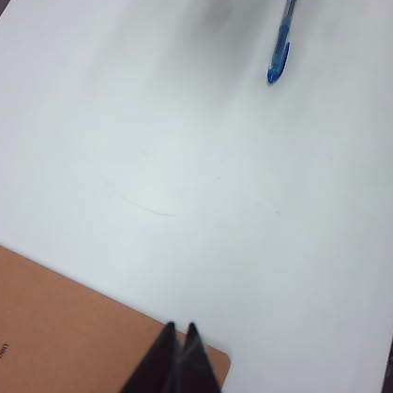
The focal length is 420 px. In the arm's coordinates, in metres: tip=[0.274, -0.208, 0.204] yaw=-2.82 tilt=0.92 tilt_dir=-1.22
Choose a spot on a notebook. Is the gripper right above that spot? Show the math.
Notebook: at (24, 318)
Going straight down, the gripper lands at: (219, 353)
Gap right in the image ≈ -0.150 m
Gap up in the image ≈ 0.021 m
Image right, in the arm's axes = (cos(yaw), sin(yaw)) = (cos(-2.82), sin(-2.82)) = (-0.949, -0.316)
Image up, in the arm's axes = (-sin(yaw), cos(yaw)) = (0.316, -0.949)
Move = gap right * image right + gap up * image up = -0.150 * (-0.949, -0.316) + 0.021 * (0.316, -0.949) = (0.149, 0.027) m
Goal = tip + move = (0.274, -0.208) + (0.149, 0.027) = (0.423, -0.181) m
Distance to move = sqrt(0.149^2 + 0.027^2) = 0.151 m
Lined up (within 0.02 m)? 0.151 >= 0.02, so no
